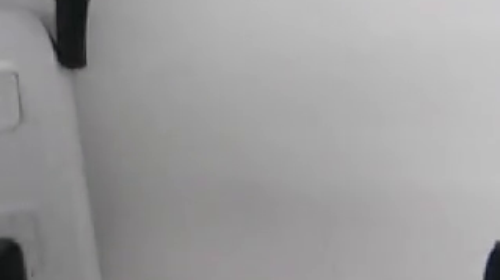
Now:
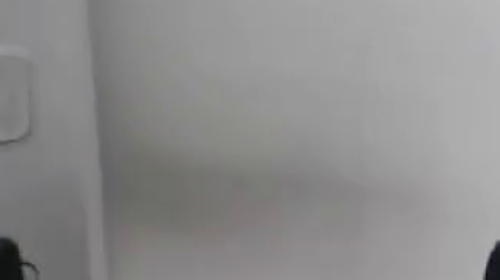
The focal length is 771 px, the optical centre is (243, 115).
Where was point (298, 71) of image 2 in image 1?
[285, 193]
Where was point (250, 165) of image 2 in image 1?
out of view
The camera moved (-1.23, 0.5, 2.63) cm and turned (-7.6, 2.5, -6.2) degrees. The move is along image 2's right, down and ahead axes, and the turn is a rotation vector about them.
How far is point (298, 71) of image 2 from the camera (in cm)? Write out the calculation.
In image 1: (285, 193)
Lens distortion: small
Without the rotation = (285, 193) rotated by (7.6, -2.5, 6.2) degrees = (248, 93)
Disparity in x = 248 - 298 = -50 px
Pixels from centre = 248 - 243 = 5 px
Depth = (focal length * move right - pixels from centre * move ahead) / disparity = (771 * (-1.23) - 5 * 2.63) / (-50) = (-948.33 - 13.15) / (-50) = -961.48 / (-50) = 19.2 cm
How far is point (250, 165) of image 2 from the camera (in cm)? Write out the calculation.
In image 1: out of view, so can't triangulate
Estimated depth: about 18.5 cm
